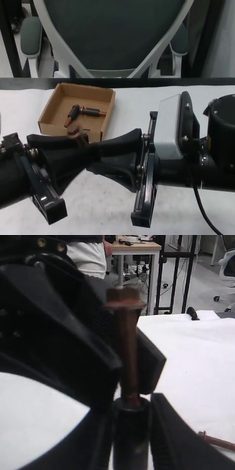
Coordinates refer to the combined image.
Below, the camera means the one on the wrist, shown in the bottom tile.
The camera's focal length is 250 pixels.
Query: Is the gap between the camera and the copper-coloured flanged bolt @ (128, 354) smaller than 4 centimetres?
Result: no
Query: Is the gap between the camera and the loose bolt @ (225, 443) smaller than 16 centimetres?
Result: no
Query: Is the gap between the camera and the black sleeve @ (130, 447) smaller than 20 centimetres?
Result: yes
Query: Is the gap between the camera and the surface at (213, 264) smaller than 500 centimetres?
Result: yes
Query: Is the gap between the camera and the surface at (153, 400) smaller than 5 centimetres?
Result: no
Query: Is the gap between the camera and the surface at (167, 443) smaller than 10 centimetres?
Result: yes
